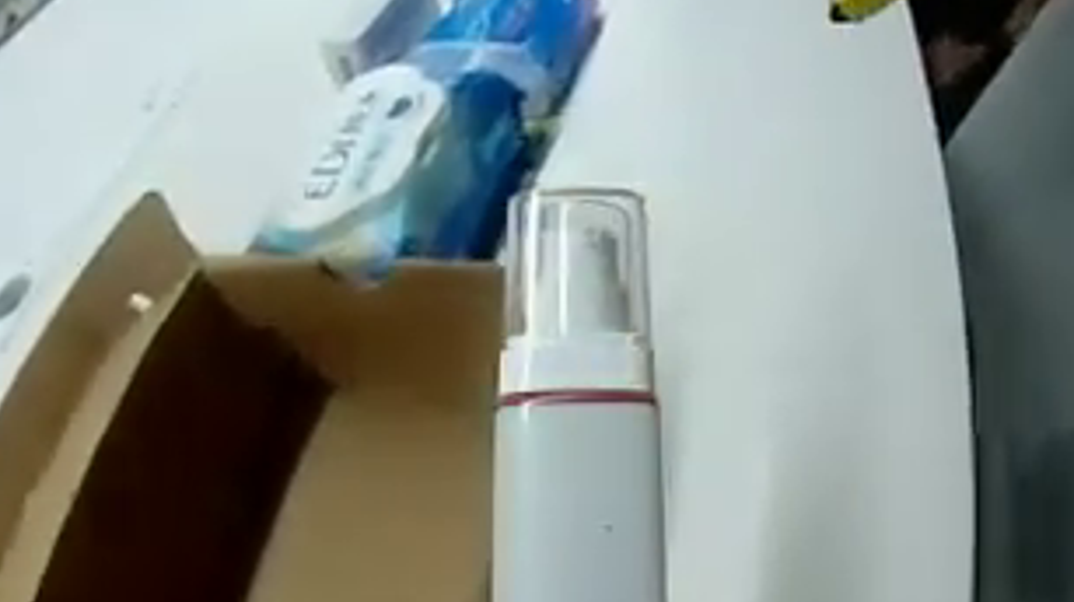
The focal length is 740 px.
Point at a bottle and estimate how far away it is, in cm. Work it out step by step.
Position in the image: (578, 519)
Edges: (495, 537), (663, 533)
Apparent span = √((663 - 495)² + (537 - 533)²) = 168 px
True span ≈ 2.7 cm
Depth = focal length × true span / apparent span = 740 × 2.7 / 168 = 11.9 cm
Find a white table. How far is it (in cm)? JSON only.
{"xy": [809, 411], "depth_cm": 29.4}
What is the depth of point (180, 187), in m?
0.462
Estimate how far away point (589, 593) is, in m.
0.111
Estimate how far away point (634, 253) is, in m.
0.140
